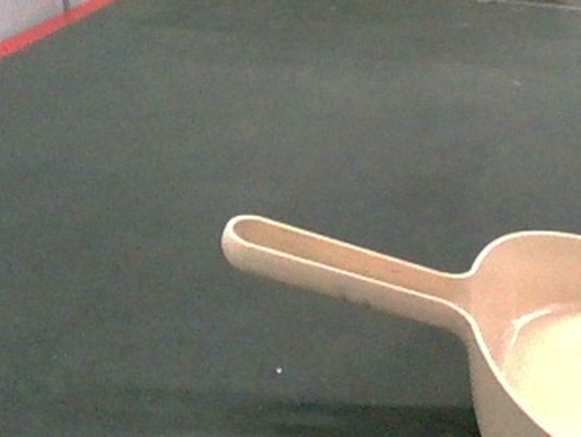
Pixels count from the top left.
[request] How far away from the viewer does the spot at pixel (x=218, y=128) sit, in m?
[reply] 0.864 metres
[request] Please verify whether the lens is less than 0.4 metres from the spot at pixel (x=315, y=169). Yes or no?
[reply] no
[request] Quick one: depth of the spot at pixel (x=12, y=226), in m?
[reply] 0.635 metres
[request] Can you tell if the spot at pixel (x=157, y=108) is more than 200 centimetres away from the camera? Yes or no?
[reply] no
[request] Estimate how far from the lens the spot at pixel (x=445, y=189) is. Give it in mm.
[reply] 691 millimetres
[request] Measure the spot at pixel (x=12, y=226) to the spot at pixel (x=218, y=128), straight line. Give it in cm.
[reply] 28.4 centimetres
